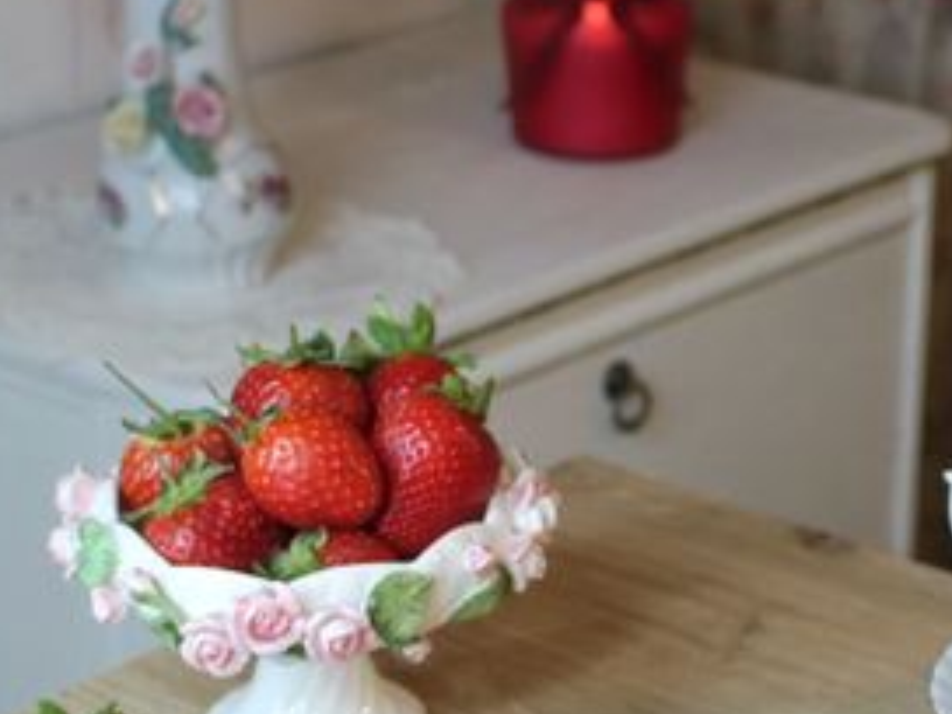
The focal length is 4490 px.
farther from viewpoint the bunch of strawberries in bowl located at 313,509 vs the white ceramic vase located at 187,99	the white ceramic vase
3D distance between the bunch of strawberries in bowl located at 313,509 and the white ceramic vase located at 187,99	20.4 inches
